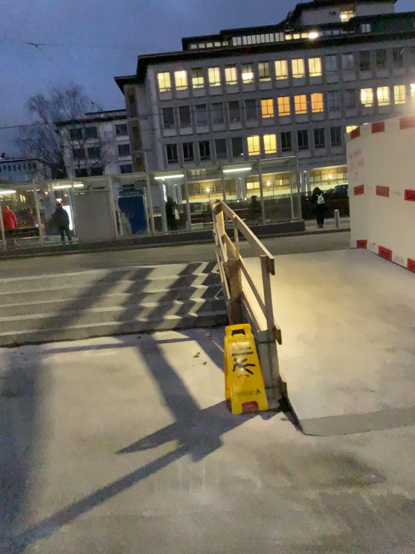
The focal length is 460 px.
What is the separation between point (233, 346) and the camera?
3561 mm

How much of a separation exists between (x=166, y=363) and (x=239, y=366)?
5.30 feet

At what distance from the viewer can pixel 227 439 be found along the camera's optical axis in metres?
3.02

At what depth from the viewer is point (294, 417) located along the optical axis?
3.16m

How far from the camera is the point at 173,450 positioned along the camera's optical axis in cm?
294

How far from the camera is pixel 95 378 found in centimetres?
459

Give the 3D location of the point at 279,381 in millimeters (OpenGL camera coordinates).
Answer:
(540, -821, -3420)

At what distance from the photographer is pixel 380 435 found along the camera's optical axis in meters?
2.85

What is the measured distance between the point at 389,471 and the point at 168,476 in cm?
122

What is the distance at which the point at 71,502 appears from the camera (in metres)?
2.47

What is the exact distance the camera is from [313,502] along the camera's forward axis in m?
2.29

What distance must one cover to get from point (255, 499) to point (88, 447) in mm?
1252

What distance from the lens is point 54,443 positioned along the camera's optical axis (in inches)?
124

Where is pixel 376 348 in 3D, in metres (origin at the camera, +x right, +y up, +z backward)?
(1.51, -0.69, -4.09)

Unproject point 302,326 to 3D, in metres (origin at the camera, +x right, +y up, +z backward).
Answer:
(1.01, -0.59, -4.82)

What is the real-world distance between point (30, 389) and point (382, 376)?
10.5ft
